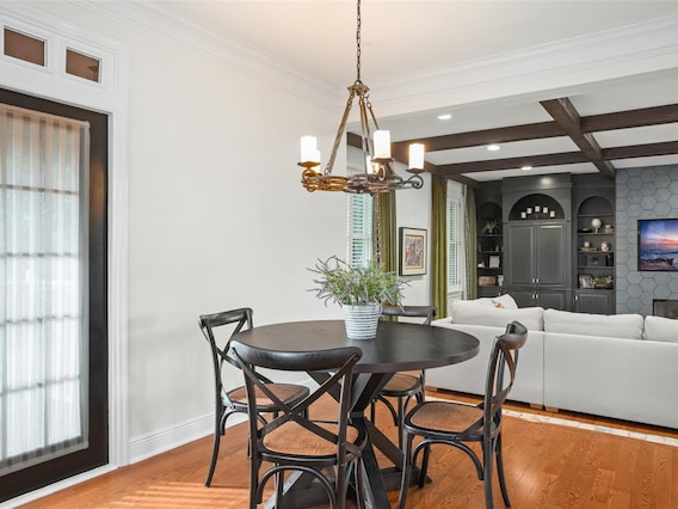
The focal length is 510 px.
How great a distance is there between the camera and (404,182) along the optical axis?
293 cm

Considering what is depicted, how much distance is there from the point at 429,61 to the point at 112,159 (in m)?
2.51

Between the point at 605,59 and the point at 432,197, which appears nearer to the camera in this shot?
the point at 605,59

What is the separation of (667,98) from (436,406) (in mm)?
3775

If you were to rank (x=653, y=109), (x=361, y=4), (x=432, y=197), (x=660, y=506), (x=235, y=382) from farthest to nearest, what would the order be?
(x=432, y=197) → (x=653, y=109) → (x=235, y=382) → (x=361, y=4) → (x=660, y=506)

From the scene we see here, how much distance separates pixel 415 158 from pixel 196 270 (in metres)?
1.72

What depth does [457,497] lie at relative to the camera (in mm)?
2707

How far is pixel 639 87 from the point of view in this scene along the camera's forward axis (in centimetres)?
427

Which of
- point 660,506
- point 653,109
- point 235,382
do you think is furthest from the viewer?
point 653,109

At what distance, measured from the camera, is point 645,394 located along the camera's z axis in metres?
3.79

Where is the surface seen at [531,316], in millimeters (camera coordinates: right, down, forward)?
(1657, 528, 4357)

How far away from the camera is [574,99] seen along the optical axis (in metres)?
4.58

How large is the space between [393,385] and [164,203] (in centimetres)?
186

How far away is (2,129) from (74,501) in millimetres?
1921

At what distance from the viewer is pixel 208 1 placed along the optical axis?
320 cm

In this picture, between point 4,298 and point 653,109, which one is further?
point 653,109

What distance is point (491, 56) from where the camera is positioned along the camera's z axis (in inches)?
156

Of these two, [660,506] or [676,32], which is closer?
[660,506]

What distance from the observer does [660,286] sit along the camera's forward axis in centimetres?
776

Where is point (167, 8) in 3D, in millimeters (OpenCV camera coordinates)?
(-1092, -1565, 3290)

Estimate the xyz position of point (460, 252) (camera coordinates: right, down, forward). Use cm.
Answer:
(216, -3, 908)

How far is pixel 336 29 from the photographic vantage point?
11.5 feet

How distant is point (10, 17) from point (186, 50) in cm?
112
